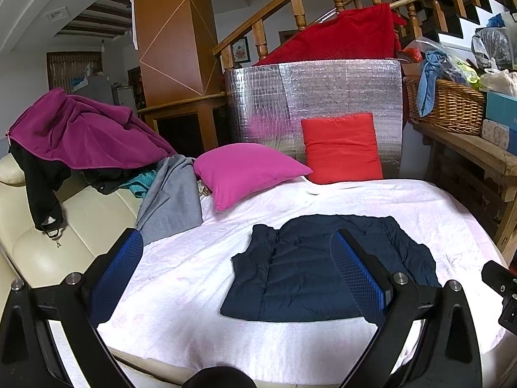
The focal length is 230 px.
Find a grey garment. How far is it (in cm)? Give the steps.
Pixel: (172, 200)
Edge pixels: (139, 208), (198, 186)
Span in the image = sqrt((198 - 139)**2 + (208 - 186)**2) = 63 px
Actual span ~ 25.5 cm
Depth = focal length * actual span / span in the image = 230 * 25.5 / 63 = 93.1 cm
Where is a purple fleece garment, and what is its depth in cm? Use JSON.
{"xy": [87, 133], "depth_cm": 66.6}
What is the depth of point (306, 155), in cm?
111.5
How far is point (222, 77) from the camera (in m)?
1.323
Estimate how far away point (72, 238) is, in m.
0.551
